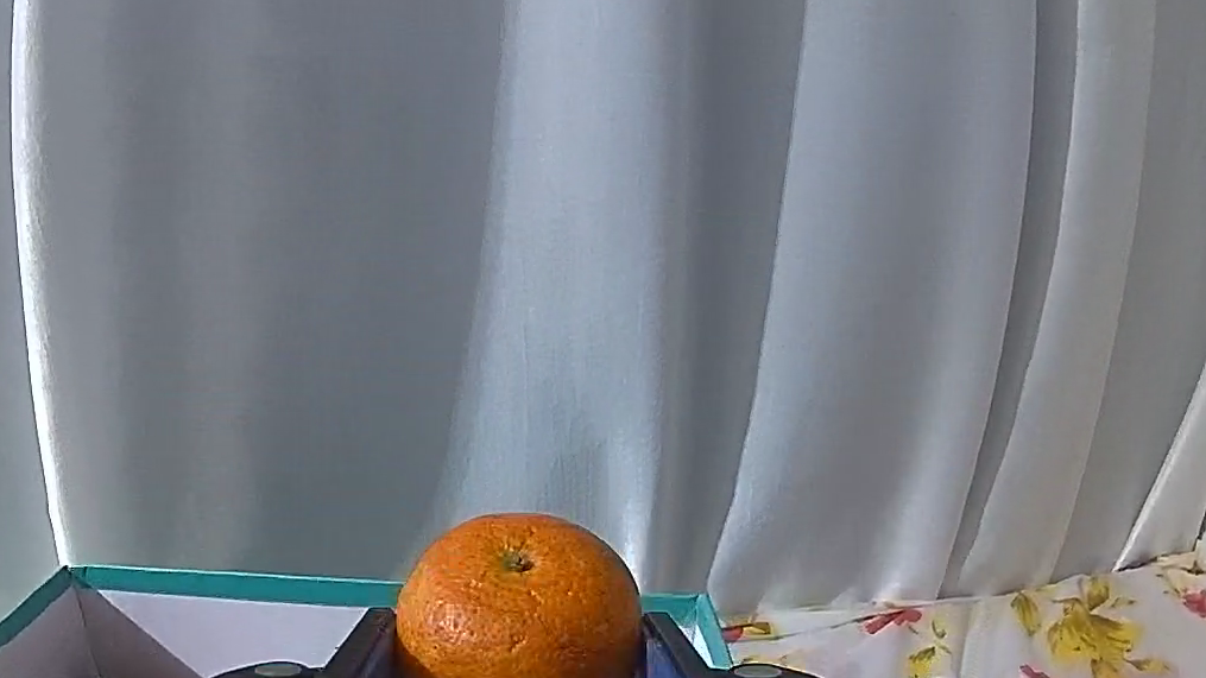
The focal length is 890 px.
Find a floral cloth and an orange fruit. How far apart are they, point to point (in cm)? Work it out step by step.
Floral cloth: at (1157, 660), depth ≈ 41.5 cm
Orange fruit: at (517, 613), depth ≈ 11.5 cm
Difference across the image ≈ 40.5 cm
Depth difference = 41.5 - 11.5 = 30.0 cm
Total distance = √(difference across the image² + depth difference²) = √(40.5² + 30.0²) = 50.4 cm
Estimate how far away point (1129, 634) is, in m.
0.44
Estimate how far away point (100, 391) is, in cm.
37.7
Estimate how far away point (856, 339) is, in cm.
41.6
